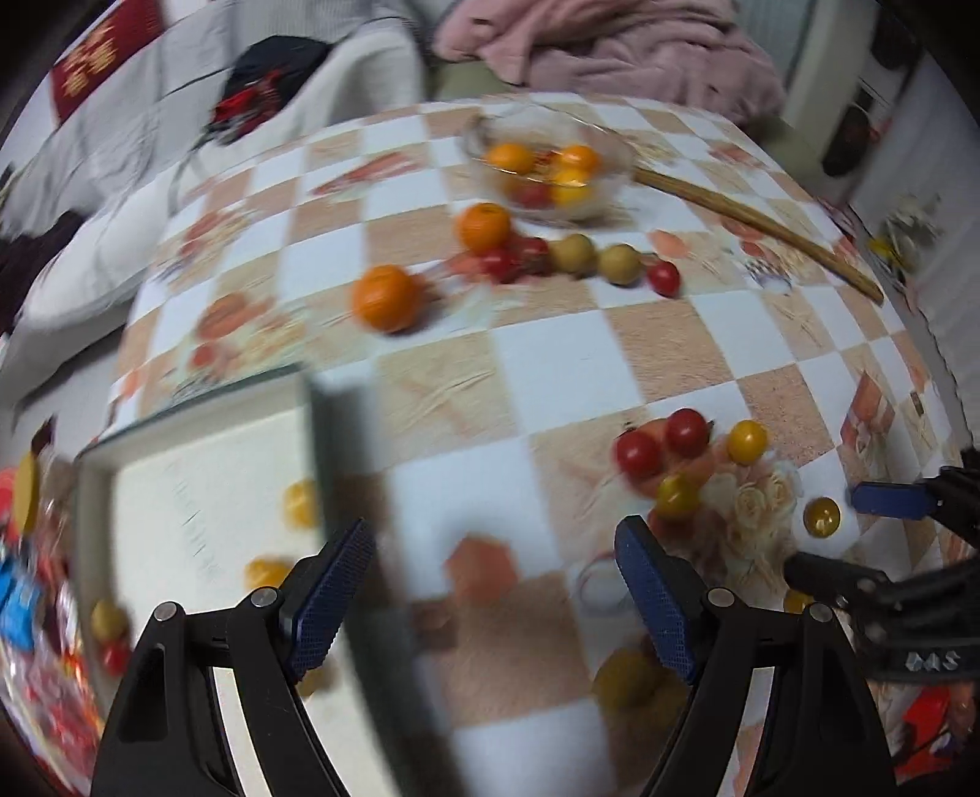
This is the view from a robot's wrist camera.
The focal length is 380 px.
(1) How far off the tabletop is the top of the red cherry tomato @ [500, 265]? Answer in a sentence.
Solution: Measured up from the tabletop, the highest point of the red cherry tomato @ [500, 265] is at 1.6cm.
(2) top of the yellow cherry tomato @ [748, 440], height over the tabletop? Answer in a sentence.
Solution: The top of the yellow cherry tomato @ [748, 440] is 1.9cm above the tabletop.
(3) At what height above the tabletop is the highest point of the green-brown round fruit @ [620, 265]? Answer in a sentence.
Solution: The top of the green-brown round fruit @ [620, 265] is 2.3cm above the tabletop.
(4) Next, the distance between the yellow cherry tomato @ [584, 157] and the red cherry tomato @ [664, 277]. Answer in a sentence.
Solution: The distance from the yellow cherry tomato @ [584, 157] to the red cherry tomato @ [664, 277] is 11.9cm.
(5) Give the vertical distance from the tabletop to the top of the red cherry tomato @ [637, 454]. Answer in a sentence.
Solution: Measured up from the tabletop, the highest point of the red cherry tomato @ [637, 454] is at 1.8cm.
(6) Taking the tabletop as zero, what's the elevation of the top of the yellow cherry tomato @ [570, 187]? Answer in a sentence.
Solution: The top of the yellow cherry tomato @ [570, 187] is 4.4cm above the tabletop.
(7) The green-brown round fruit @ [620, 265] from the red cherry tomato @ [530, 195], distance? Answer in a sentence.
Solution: The direct distance between the green-brown round fruit @ [620, 265] and the red cherry tomato @ [530, 195] works out to 7.2cm.
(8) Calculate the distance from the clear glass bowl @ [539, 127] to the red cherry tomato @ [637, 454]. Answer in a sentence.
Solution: Measured point to point, the clear glass bowl @ [539, 127] and the red cherry tomato @ [637, 454] are 28.0cm apart.
